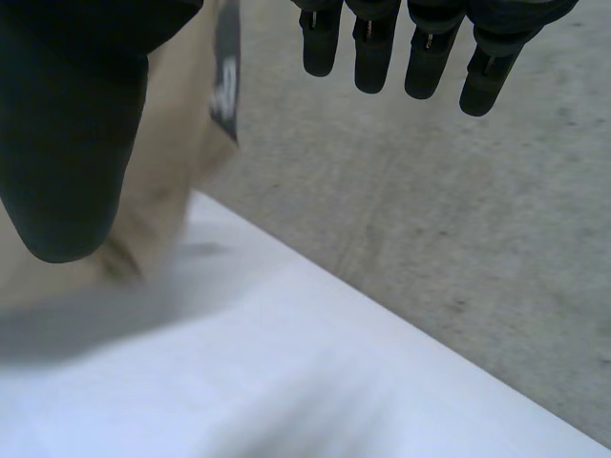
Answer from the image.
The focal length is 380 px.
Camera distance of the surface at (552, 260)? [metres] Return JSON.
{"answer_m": 0.552}
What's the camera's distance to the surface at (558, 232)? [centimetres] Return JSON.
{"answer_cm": 54.6}
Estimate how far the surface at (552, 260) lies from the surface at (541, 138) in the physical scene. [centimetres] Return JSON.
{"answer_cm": 18.0}
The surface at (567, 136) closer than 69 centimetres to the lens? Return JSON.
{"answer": true}
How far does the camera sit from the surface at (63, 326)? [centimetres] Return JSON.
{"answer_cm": 35.8}
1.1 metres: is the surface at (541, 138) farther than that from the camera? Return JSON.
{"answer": false}
